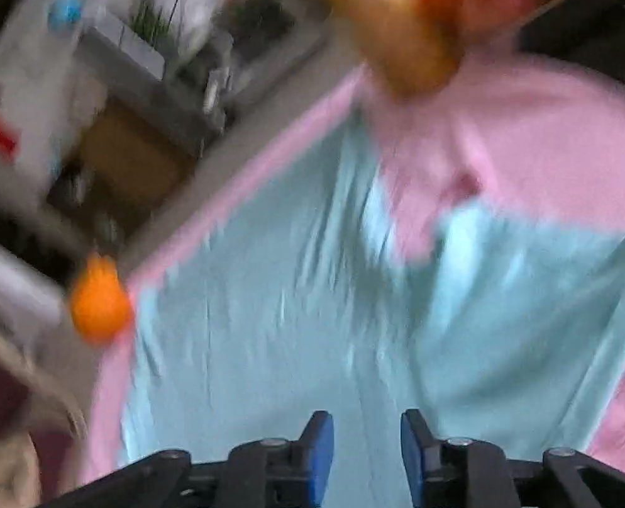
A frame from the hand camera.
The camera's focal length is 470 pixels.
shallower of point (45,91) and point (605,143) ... Point (605,143)
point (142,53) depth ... 6.9 ft
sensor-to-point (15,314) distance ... 11.0 ft
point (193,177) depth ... 7.7 ft
